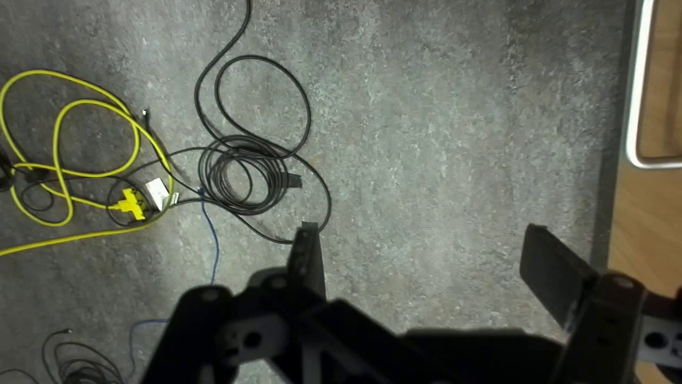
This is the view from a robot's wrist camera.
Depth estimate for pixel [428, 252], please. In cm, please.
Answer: 113.0 cm
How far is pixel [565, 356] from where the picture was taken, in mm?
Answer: 77 mm
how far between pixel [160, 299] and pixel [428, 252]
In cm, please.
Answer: 96.1 cm
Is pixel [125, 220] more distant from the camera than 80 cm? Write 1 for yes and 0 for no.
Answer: 1
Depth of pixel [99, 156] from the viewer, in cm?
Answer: 120.7 cm
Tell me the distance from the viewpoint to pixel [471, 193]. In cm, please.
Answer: 103.8 cm
